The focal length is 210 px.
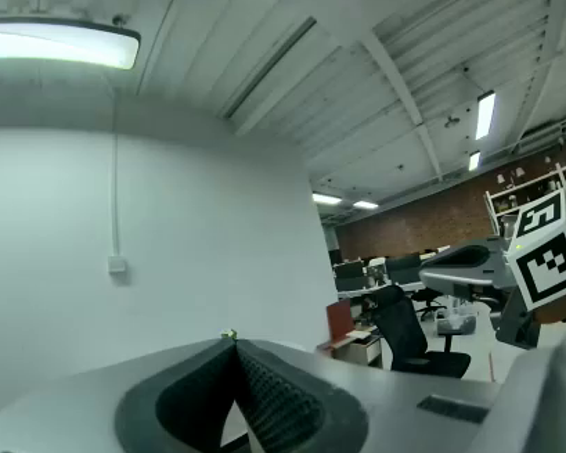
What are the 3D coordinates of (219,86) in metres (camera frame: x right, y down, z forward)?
(-0.451, -1.123, 1.453)

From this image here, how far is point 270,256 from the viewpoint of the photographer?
167.8 centimetres

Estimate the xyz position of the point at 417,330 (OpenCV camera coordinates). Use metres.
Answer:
(1.295, 0.930, 1.772)

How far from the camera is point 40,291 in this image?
53.3 centimetres

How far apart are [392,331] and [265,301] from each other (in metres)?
1.18

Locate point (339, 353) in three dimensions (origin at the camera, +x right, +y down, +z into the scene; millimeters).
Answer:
(548, 1112, 1724)

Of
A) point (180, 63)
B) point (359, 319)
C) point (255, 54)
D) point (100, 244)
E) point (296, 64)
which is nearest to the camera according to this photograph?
point (100, 244)

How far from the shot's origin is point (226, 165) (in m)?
1.62

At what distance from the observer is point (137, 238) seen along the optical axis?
38.12 inches

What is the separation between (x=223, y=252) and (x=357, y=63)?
1.95 meters

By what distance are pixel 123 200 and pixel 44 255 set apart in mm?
522

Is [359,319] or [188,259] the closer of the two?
[188,259]

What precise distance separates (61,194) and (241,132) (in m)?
1.49

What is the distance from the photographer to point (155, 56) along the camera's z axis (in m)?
0.98

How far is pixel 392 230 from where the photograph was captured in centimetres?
621.5

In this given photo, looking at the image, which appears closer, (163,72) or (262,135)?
(163,72)

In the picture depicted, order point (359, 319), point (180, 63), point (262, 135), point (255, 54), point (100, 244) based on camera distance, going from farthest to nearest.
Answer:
point (359, 319), point (262, 135), point (255, 54), point (180, 63), point (100, 244)

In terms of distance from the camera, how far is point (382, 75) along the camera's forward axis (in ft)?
5.94

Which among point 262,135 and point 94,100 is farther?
point 262,135

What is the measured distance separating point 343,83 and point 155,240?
6.887 feet

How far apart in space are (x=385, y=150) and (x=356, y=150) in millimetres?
614

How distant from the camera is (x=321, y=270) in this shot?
7.136ft

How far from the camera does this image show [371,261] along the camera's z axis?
15.086 ft
